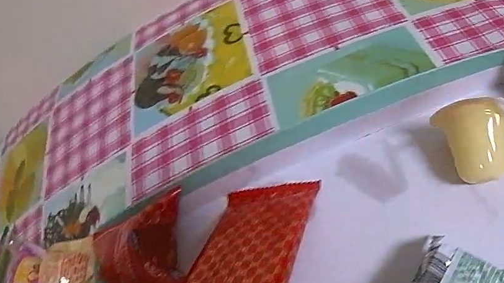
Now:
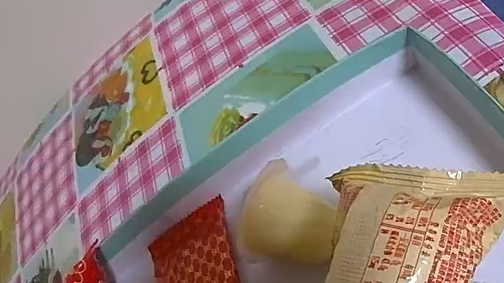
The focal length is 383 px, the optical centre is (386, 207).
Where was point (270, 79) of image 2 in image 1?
[367, 66]
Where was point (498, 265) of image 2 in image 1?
out of view
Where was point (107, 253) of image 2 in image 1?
[179, 191]
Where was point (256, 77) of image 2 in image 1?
[352, 60]
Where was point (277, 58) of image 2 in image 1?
[374, 49]
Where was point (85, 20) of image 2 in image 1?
out of view
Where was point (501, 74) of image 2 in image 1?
out of view
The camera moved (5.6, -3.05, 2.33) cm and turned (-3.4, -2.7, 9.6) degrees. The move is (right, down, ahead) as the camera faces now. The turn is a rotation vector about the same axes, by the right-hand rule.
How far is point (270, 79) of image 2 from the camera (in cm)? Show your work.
Match in image 1: (367, 66)
Lens distortion: too large to triangulate
Depth ≈ 23.1 cm
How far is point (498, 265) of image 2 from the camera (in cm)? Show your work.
Match in image 1: out of view, so can't triangulate
Depth ≈ 15.7 cm
